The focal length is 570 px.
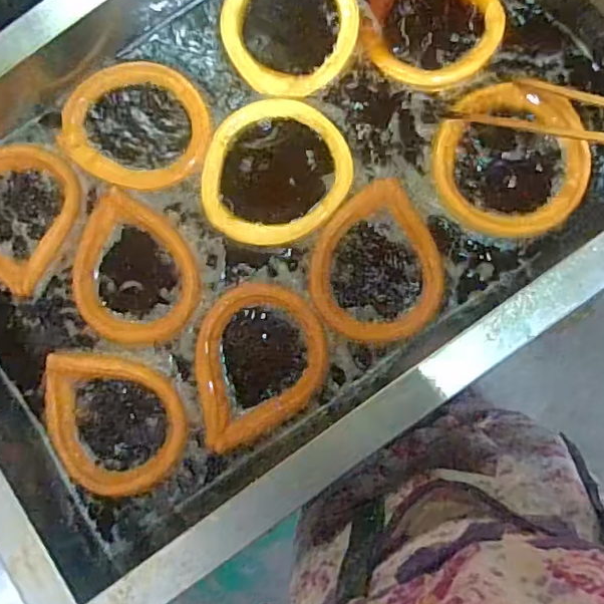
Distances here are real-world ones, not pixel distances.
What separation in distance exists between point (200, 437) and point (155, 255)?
0.208m

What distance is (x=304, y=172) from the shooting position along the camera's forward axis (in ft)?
2.055

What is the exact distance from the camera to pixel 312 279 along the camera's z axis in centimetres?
62.3

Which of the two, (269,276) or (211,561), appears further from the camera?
(269,276)

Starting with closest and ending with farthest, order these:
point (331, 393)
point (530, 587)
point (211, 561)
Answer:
point (530, 587), point (211, 561), point (331, 393)

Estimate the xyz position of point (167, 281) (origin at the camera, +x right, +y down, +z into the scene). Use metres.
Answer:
(-0.153, -0.027, 0.645)

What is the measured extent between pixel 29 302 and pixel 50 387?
0.103 metres

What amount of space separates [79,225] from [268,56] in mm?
296

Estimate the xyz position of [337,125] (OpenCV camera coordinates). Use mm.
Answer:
(41, -203, 623)

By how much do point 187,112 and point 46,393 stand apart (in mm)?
358

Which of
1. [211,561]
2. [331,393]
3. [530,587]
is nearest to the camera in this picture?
[530,587]

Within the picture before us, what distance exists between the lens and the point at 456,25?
615 mm

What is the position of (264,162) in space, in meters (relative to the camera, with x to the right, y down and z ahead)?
(-0.043, -0.163, 0.631)

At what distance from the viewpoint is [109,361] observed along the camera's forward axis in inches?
25.65

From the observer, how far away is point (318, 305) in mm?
620

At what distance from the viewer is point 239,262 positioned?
0.639 meters

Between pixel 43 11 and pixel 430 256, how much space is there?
0.509 metres

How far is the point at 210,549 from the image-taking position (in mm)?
561

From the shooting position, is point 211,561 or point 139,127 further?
point 139,127

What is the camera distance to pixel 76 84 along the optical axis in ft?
2.171

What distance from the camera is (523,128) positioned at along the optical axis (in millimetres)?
600

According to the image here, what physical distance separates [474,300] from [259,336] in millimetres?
234
